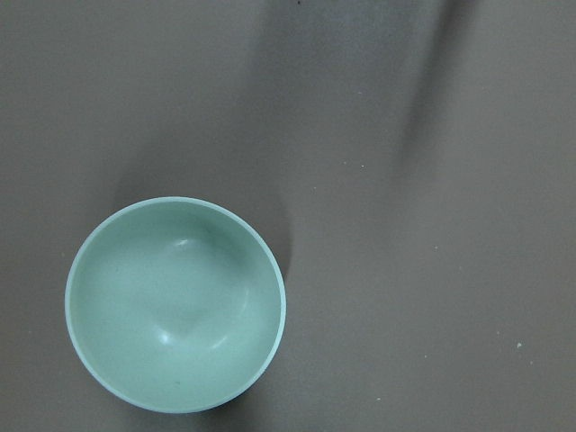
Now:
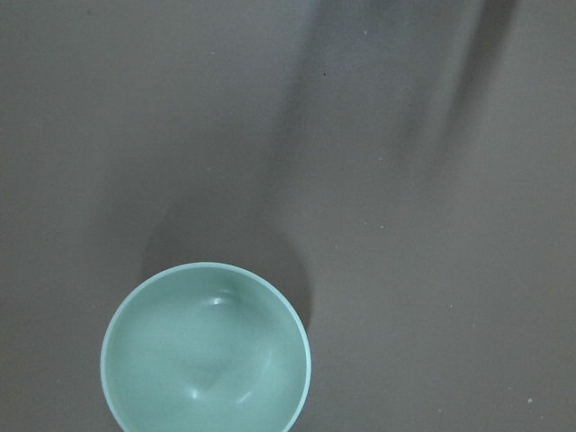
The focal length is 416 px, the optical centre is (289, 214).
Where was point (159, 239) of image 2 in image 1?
[129, 182]
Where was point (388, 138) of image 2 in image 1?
[368, 70]
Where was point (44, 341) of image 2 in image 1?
[13, 289]
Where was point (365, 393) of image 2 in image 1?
[347, 339]
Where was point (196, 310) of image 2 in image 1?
[169, 254]
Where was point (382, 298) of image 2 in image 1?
[364, 240]
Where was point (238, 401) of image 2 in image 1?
[214, 347]
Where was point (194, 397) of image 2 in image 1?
[167, 343]
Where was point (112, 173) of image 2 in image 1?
[77, 112]
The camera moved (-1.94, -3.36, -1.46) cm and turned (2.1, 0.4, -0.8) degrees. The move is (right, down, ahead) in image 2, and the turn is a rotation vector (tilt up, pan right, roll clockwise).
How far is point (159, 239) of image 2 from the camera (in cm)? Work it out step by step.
Same point in image 1: (129, 182)
Lens distortion: small
Without the rotation = (129, 182) rotated by (-2.1, -0.4, 0.8) degrees = (126, 195)
Disparity in y = 195 - 239 = -44 px
Pixels from centre = 195 - 214 = -19 px
Depth = (focal length * move down - pixels from centre * move ahead) / disparity = (416 * (-3.36) - (-19) * (-1.46)) / (-44) = (-1397.76 - 27.74) / (-44) = -1425.5 / (-44) = 32.4 cm
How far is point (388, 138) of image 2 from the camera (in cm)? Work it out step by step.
Same point in image 1: (368, 70)
Lens distortion: small
Without the rotation = (368, 70) rotated by (-2.1, -0.4, 0.8) degrees = (366, 88)
Disparity in y = 88 - 138 = -50 px
Pixels from centre = 88 - 214 = -126 px
Depth = (focal length * move down - pixels from centre * move ahead) / disparity = (416 * (-3.36) - (-126) * (-1.46)) / (-50) = (-1397.76 - 183.96) / (-50) = -1581.72 / (-50) = 31.6 cm
